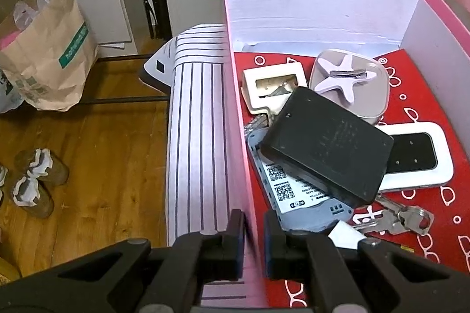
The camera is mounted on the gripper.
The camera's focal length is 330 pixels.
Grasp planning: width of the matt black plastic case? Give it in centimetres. That'd be about 9.0 cm.
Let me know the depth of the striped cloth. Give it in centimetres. It's 29.1 cm away.
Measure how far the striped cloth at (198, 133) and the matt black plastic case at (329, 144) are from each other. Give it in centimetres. roughly 11.7 cm
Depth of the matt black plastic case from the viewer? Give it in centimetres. It's 23.7 cm away.
